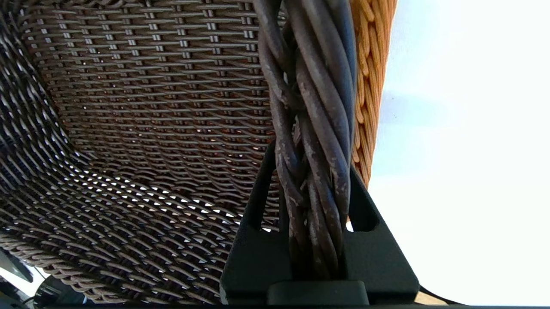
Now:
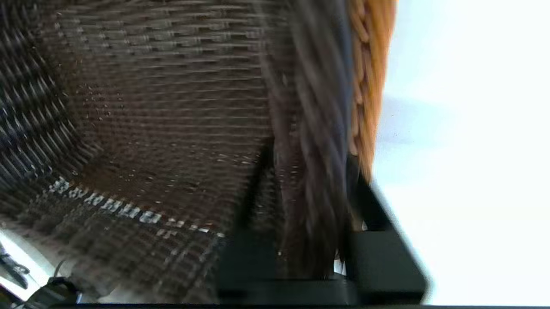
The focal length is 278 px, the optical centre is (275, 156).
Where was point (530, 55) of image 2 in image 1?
[514, 50]
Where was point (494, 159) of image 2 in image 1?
[485, 146]
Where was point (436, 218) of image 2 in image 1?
[433, 203]
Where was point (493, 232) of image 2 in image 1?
[485, 215]
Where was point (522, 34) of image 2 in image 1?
[507, 32]
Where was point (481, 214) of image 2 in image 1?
[474, 198]
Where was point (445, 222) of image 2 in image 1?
[441, 207]
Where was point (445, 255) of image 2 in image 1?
[441, 239]
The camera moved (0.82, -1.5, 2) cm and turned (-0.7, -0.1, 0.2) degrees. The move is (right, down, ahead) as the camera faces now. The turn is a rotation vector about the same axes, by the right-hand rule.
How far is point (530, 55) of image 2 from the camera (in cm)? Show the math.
Same point in image 1: (514, 50)
Lens distortion: small
With the camera's turn undone = (514, 50) rotated by (0.7, 0.1, -0.2) degrees = (516, 45)
Parallax in x = 516 − 530 = -14 px
Pixels from centre = 516 − 275 = 241 px
Depth = (focal length × move right − pixels from centre × move ahead) ÷ parallax = (278 × 0.82 − 241 × 2) ÷ (-14) = (227.96 − 482) ÷ (-14) = -254.04 ÷ (-14) = 18.1 cm
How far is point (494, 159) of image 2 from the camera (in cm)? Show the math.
Same point in image 1: (485, 146)
Lens distortion: small
With the camera's turn undone = (485, 146) rotated by (0.7, 0.1, -0.2) degrees = (486, 142)
Parallax in y = 142 − 159 = -17 px
Pixels from centre = 142 − 156 = -14 px
Depth = (focal length × move down − pixels from centre × move ahead) ÷ parallax = (278 × (-1.5) − (-14) × 2) ÷ (-17) = (-417 − (-28)) ÷ (-17) = -389 ÷ (-17) = 22.9 cm
